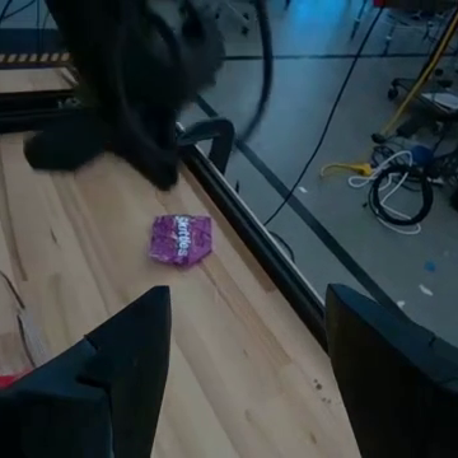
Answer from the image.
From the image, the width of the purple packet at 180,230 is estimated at 6.6 cm.
